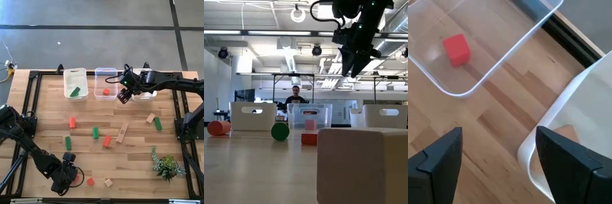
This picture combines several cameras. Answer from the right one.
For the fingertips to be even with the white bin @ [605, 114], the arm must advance 16.6 centimetres.
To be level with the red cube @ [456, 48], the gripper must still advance 16.7 centimetres.
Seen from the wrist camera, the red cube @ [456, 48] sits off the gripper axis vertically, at 3.6 centimetres up.
